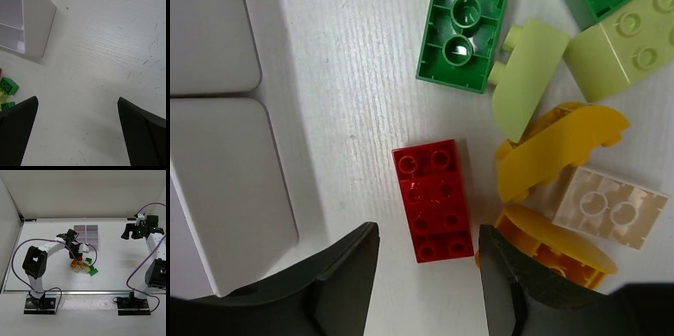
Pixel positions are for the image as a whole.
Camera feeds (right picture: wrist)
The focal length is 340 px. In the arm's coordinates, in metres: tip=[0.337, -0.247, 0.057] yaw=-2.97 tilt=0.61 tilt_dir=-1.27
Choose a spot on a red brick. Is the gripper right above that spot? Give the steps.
Red brick: at (433, 199)
Where the gripper would land: (433, 214)
Gap right in the image ≈ -0.001 m
Gap up in the image ≈ 0.007 m
Image right, in the arm's axes = (cos(yaw), sin(yaw)) = (cos(-2.97), sin(-2.97)) = (-0.985, -0.171)
Image up, in the arm's axes = (-sin(yaw), cos(yaw)) = (0.171, -0.985)
Move = gap right × image right + gap up × image up = -0.001 × (-0.985, -0.171) + 0.007 × (0.171, -0.985) = (0.002, -0.007) m
New position = tip + move = (0.337, -0.247) + (0.002, -0.007) = (0.339, -0.254) m
Length of the move = √(0.002² + (-0.007)²) = 0.007 m
Lined up (within 0.02 m)? 0.007 < 0.02, so yes
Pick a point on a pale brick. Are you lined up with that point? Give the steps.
Pale brick: at (609, 207)
Where the gripper would land: (433, 214)
Gap right in the image ≈ 0.086 m
Gap up in the image ≈ 0.006 m
Image right, in the arm's axes = (cos(yaw), sin(yaw)) = (cos(-2.97), sin(-2.97)) = (-0.985, -0.171)
Image up, in the arm's axes = (-sin(yaw), cos(yaw)) = (0.171, -0.985)
Move = gap right × image right + gap up × image up = 0.086 × (-0.985, -0.171) + 0.006 × (0.171, -0.985) = (-0.084, -0.021) m
New position = tip + move = (0.337, -0.247) + (-0.084, -0.021) = (0.253, -0.268) m
Length of the move = √((-0.084)² + (-0.021)²) = 0.087 m
Lined up (within 0.02 m)? 0.087 ≥ 0.02, so no
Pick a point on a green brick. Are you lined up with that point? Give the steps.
Green brick: at (462, 32)
Where the gripper would land: (433, 214)
Gap right in the image ≈ 0.014 m
Gap up in the image ≈ 0.085 m
Image right, in the arm's axes = (cos(yaw), sin(yaw)) = (cos(-2.97), sin(-2.97)) = (-0.985, -0.171)
Image up, in the arm's axes = (-sin(yaw), cos(yaw)) = (0.171, -0.985)
Move = gap right × image right + gap up × image up = 0.014 × (-0.985, -0.171) + 0.085 × (0.171, -0.985) = (0.001, -0.086) m
New position = tip + move = (0.337, -0.247) + (0.001, -0.086) = (0.338, -0.333) m
Length of the move = √(0.001² + (-0.086)²) = 0.086 m
Lined up (within 0.02 m)? 0.086 ≥ 0.02, so no
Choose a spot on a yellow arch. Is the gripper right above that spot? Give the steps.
Yellow arch: at (558, 148)
Where the gripper would land: (433, 214)
Gap right in the image ≈ 0.056 m
Gap up in the image ≈ 0.036 m
Image right, in the arm's axes = (cos(yaw), sin(yaw)) = (cos(-2.97), sin(-2.97)) = (-0.985, -0.171)
Image up, in the arm's axes = (-sin(yaw), cos(yaw)) = (0.171, -0.985)
Move = gap right × image right + gap up × image up = 0.056 × (-0.985, -0.171) + 0.036 × (0.171, -0.985) = (-0.049, -0.045) m
New position = tip + move = (0.337, -0.247) + (-0.049, -0.045) = (0.288, -0.292) m
Length of the move = √((-0.049)² + (-0.045)²) = 0.067 m
Lined up (within 0.02 m)? 0.067 ≥ 0.02, so no
